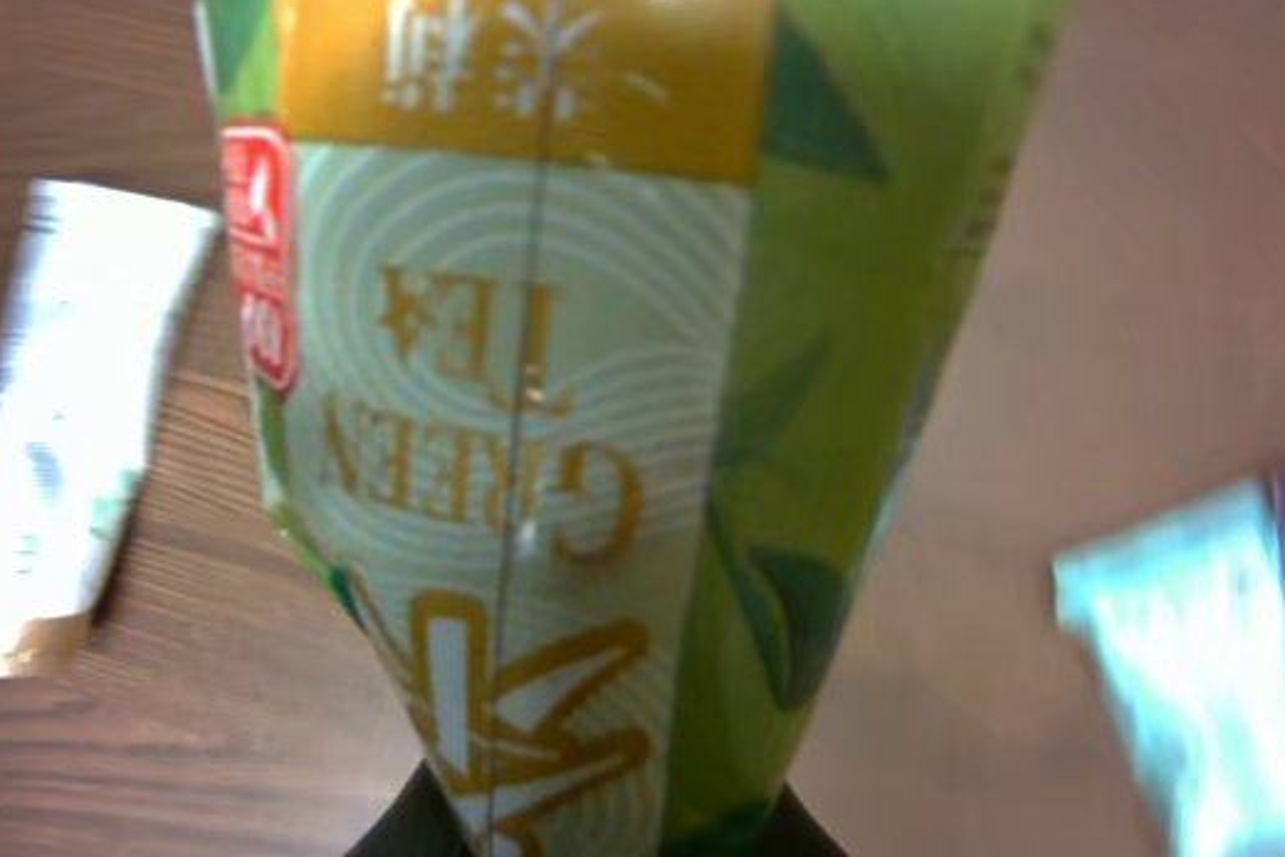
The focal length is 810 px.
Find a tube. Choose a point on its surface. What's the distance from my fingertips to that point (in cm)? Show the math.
Where the fingertips would meet: pixel (596, 703), depth ~ 9.5 cm
Tube: pixel (114, 250), depth ~ 34.9 cm
Ahead = object depth - fingertip depth = 34.9 - 9.5 = 25.4 cm
Right of the fingertips ~ -21.1 cm
Down from the fingertips ~ -10.4 cm
Total distance = sqrt(ahead**2 + right**2 + down**2) = sqrt(25.4**2 + (-21.1)**2 + (-10.4)**2) = 34.6 cm
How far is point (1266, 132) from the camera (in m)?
0.328
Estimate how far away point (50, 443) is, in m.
0.334
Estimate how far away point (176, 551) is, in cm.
37.2
